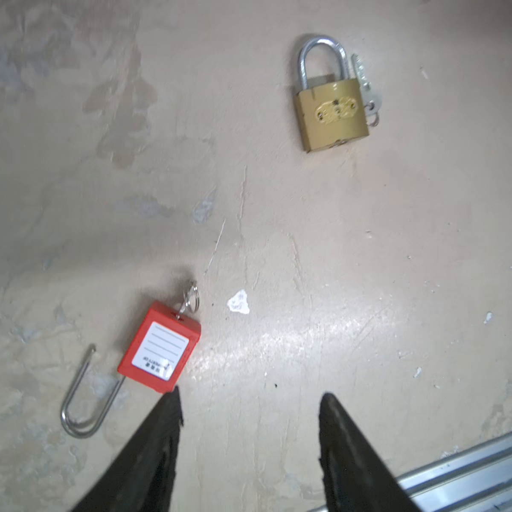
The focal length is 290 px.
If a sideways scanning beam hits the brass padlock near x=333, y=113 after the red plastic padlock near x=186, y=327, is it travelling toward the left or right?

right

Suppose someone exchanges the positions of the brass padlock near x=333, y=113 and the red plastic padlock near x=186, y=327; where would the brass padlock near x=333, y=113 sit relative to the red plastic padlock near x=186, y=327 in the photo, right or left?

left

